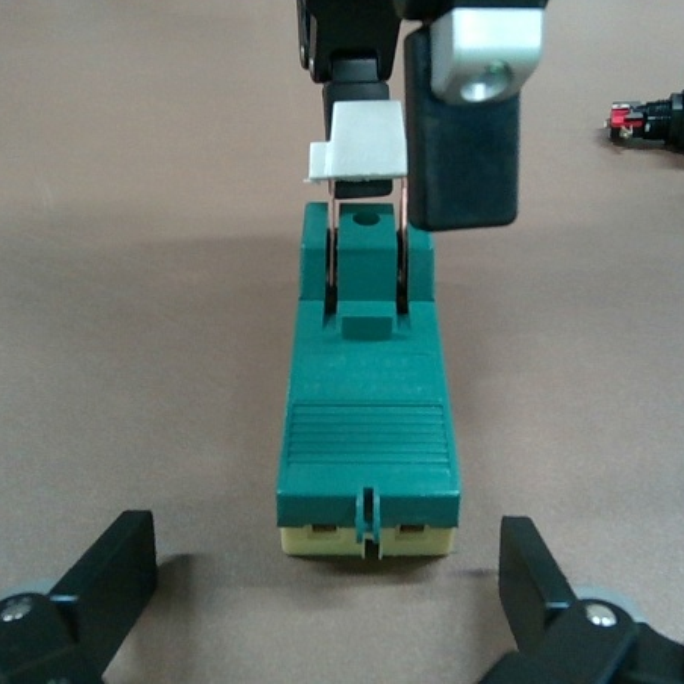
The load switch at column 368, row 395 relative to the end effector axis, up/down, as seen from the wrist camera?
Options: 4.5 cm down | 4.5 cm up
4.5 cm up
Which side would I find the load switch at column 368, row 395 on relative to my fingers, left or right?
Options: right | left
right
